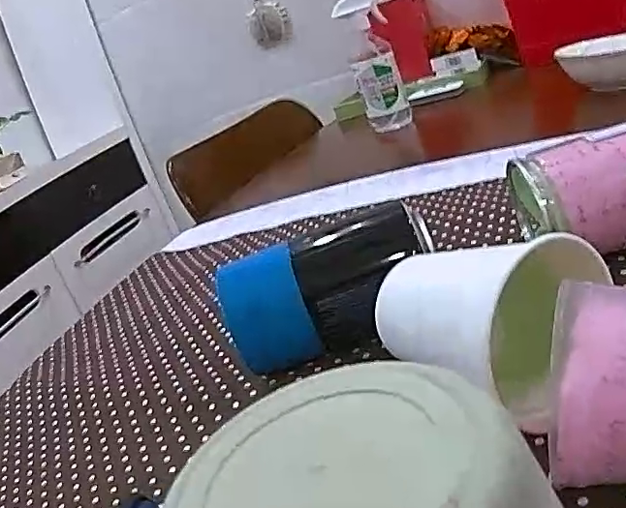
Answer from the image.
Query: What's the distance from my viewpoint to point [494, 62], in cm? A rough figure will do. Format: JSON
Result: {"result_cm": 114}
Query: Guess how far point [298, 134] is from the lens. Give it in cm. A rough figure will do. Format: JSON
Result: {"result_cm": 119}
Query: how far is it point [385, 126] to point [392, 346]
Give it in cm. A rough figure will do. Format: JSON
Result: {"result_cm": 68}
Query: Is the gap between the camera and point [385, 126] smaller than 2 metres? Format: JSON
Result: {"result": true}
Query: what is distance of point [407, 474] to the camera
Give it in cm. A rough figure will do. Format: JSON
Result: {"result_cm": 7}
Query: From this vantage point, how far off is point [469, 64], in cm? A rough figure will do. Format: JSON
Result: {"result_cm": 113}
